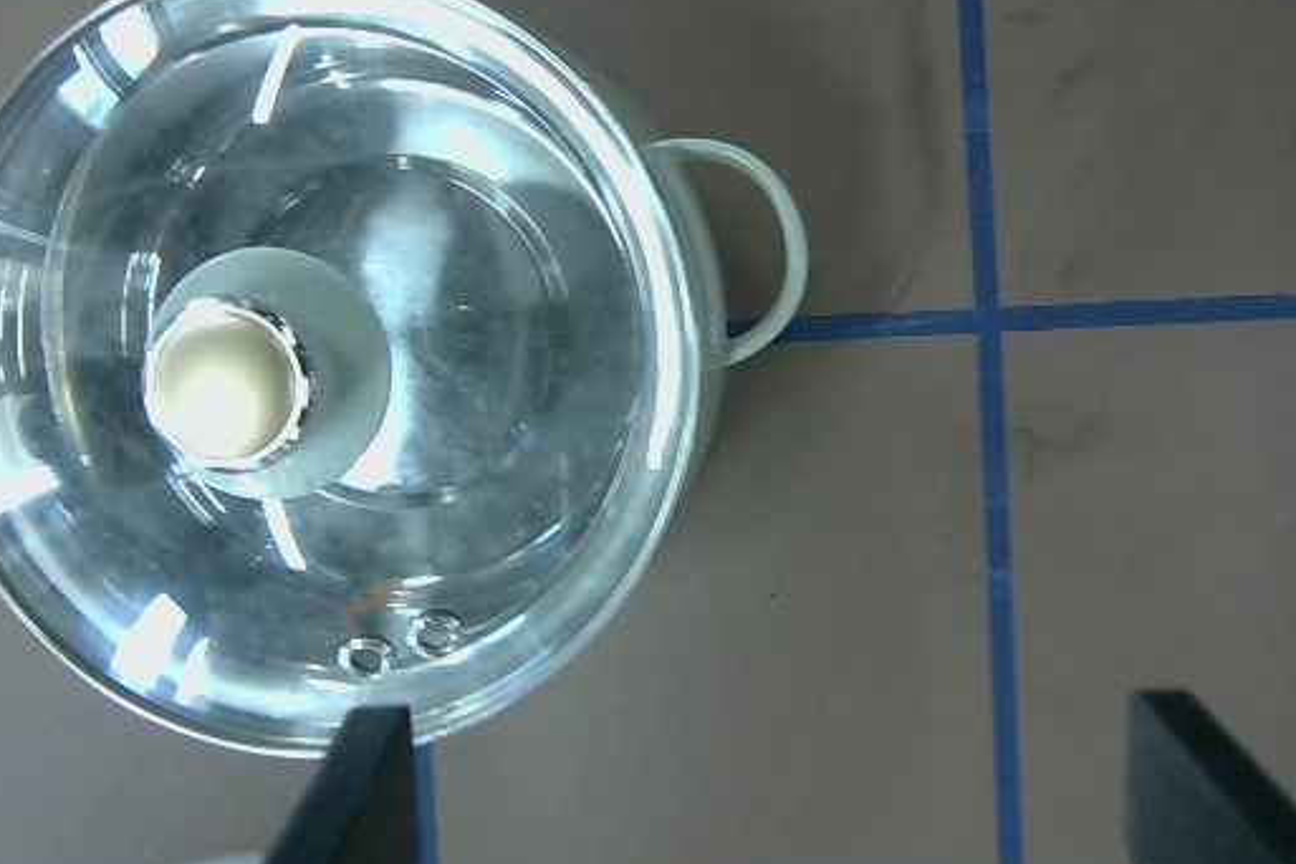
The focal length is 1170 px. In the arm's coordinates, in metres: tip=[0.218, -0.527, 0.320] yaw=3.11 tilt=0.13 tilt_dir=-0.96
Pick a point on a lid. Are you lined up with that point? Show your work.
Lid: pixel (312, 327)
Spot straight below the gripper: (771, 441)
Error right in the image ≈ -0.120 m
Error up in the image ≈ 0.053 m
Image right, in the arm's axes = (cos(yaw), sin(yaw)) = (cos(3.11), sin(3.11)) = (-1.000, 0.032)
Image up, in the arm's axes = (-sin(yaw), cos(yaw)) = (-0.032, -1.000)
Move = error right × image right + error up × image up = -0.120 × (-1.000, 0.032) + 0.053 × (-0.032, -1.000) = (0.118, -0.057) m
Target = tip + move = (0.218, -0.527) + (0.118, -0.057) = (0.336, -0.584) m
Distance to move = √(0.118² + (-0.057)²) = 0.131 m
Lined up (within 0.02 m)? 0.131 ≥ 0.02, so no
